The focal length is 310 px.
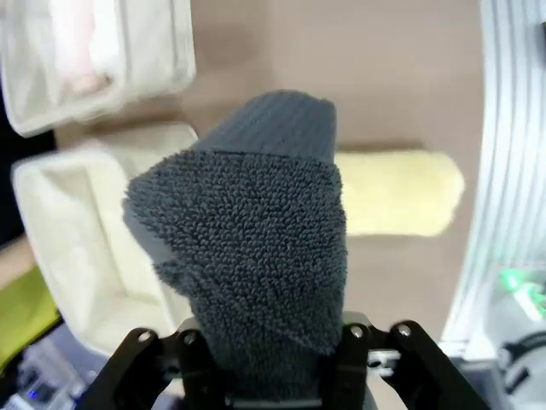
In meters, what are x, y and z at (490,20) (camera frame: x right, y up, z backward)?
(0.315, 0.272, -0.302)

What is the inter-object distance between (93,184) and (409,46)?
0.444 m

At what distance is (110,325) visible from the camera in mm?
399

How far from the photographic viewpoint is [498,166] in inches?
15.12

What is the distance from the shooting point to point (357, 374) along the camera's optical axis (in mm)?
81

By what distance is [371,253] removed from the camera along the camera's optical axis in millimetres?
346

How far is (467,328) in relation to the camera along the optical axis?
0.502 m

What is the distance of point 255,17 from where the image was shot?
276 mm

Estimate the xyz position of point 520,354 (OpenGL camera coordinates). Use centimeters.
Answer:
(39.9, -23.2, -33.9)

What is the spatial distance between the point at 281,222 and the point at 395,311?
0.346 m

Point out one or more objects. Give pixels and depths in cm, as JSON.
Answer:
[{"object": "grey towel", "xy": [257, 248], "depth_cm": 8.9}]

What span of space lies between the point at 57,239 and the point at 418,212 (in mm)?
444

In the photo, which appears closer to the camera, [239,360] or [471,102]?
[239,360]

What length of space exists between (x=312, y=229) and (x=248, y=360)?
0.047 m

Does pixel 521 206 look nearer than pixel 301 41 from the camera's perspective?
No

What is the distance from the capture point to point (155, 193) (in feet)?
0.295

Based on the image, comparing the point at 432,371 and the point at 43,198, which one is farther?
the point at 43,198

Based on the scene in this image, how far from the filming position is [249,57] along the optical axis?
0.968ft
